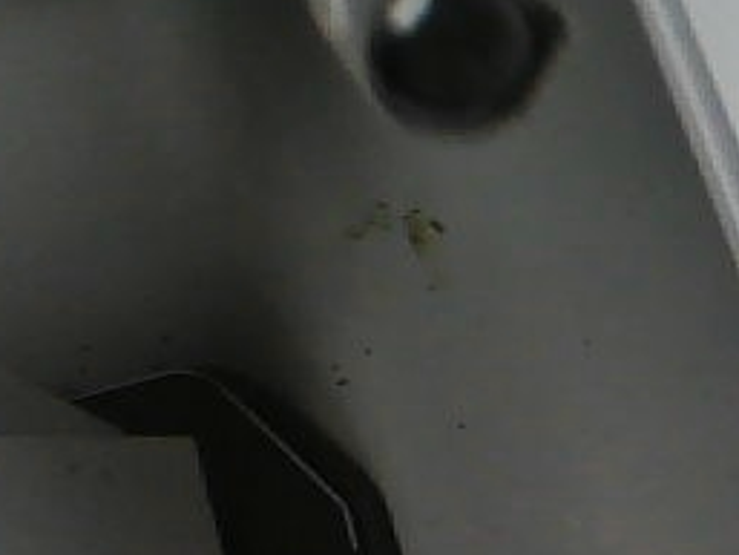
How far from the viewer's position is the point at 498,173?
113.1 cm

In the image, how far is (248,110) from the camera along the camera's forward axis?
3.878ft

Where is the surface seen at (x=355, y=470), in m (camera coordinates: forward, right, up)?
(1.062, -0.011, -0.145)

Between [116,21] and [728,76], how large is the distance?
2.875ft

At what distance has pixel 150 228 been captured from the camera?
45.79 inches

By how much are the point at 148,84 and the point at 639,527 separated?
54.0 centimetres

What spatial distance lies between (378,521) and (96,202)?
358 millimetres

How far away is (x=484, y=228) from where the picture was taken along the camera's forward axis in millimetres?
1118

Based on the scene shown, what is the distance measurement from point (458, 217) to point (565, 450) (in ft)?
0.677

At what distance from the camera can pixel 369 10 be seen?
13.9 cm

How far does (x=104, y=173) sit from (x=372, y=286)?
0.242 meters

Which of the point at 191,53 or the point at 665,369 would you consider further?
the point at 191,53

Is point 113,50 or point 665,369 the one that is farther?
point 113,50

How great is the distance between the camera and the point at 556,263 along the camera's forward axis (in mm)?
1100

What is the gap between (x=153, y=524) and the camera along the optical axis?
82.0 cm

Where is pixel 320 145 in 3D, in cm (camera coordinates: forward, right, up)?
(116.3, -3.9, 10.6)

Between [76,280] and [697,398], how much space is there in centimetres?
49.9

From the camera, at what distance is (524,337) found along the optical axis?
1086 millimetres

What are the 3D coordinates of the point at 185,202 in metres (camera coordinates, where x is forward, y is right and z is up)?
(1.166, -0.147, 0.059)

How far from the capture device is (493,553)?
1039 mm
